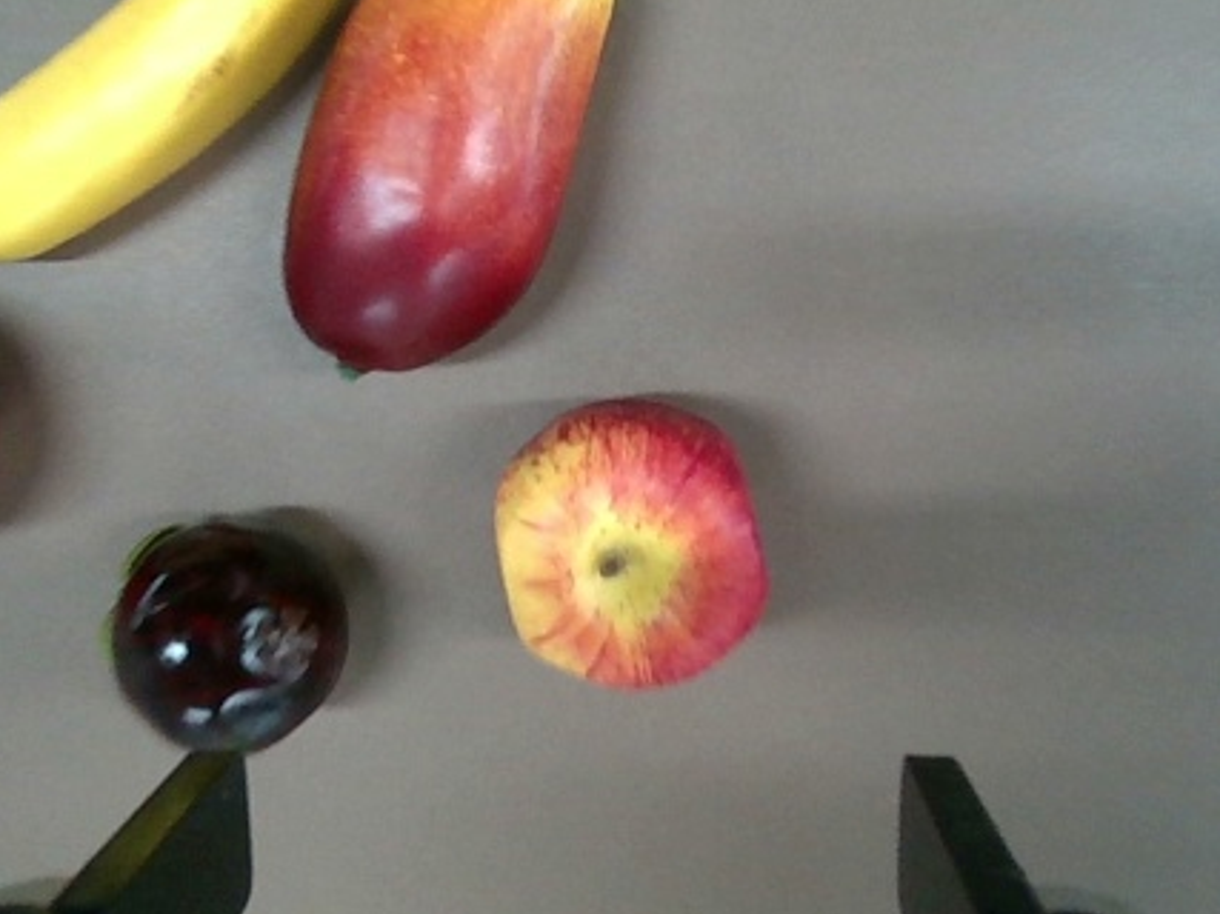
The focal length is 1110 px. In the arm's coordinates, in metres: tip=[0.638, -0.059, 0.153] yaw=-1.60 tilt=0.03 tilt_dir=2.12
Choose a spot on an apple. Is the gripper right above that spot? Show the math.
Apple: at (624, 512)
Spot straight below the gripper: (610, 618)
Offset right in the picture ≈ 0.004 m
Offset up in the picture ≈ 0.025 m
Picture right, in the arm's axes = (cos(yaw), sin(yaw)) = (cos(-1.60), sin(-1.60)) = (-0.029, -1.000)
Picture up, in the arm's axes = (-sin(yaw), cos(yaw)) = (1.000, -0.029)
Move = offset right × picture right + offset up × picture up = 0.004 × (-0.029, -1.000) + 0.025 × (1.000, -0.029) = (0.025, -0.005) m
New position = tip + move = (0.638, -0.059) + (0.025, -0.005) = (0.663, -0.064) m
Length of the move = √(0.025² + (-0.005)²) = 0.025 m
Lined up (within 0.02 m)? 0.025 ≥ 0.02, so no
